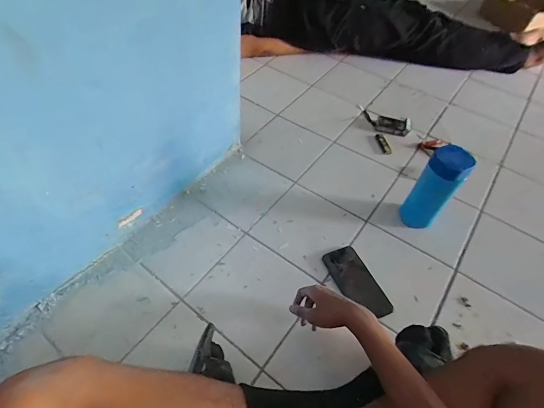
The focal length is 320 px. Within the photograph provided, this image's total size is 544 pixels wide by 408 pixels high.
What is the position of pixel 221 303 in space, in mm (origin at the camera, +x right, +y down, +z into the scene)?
(-101, 195, 624)

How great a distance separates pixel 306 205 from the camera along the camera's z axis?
78.1 cm

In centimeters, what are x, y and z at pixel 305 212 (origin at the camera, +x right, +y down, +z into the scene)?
(7.7, 1.9, 76.4)

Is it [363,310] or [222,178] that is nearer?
[363,310]

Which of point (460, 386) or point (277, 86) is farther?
point (277, 86)

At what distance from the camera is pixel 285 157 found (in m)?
0.932

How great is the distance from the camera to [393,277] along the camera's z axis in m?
0.664

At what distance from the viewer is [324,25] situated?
109.8 centimetres

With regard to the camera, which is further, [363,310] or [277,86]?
[277,86]

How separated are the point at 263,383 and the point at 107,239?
1.400 feet

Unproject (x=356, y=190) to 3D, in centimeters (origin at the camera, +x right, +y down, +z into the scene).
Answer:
(22.1, -3.4, 85.7)

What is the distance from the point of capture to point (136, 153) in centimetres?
63.5

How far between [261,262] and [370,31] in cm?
88.5

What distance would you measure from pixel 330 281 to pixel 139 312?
386 mm

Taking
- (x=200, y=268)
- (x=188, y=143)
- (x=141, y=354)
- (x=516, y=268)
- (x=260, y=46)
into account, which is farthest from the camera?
(x=260, y=46)

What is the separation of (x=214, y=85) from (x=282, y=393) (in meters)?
0.615

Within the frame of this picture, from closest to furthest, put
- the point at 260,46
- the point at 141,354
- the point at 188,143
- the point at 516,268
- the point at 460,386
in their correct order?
the point at 460,386 → the point at 141,354 → the point at 188,143 → the point at 516,268 → the point at 260,46

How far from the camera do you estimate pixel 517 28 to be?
4.617ft

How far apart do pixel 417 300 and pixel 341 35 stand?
92.0cm

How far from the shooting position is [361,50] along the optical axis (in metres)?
1.156

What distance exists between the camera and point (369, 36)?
3.629 feet

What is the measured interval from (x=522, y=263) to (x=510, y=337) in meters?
0.296

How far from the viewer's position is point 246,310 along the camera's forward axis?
2.022 feet
